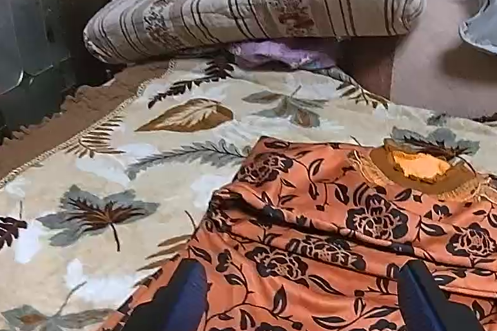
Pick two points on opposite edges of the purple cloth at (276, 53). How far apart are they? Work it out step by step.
True size ≈ 21.1 cm
Endpoints: (233, 53), (336, 53)
Apparent size = 336 - 233 = 103 px
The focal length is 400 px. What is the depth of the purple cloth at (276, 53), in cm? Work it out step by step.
Distance from the camera = focal length × true size / apparent size = 400 × 21.1 / 103 = 81.9 cm
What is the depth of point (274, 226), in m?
0.466
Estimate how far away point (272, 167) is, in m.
0.505
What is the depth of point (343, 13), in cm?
65.6
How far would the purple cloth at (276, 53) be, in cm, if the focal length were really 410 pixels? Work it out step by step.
Distance from the camera = focal length × true size / apparent size = 410 × 21.1 / 103 = 84.0 cm
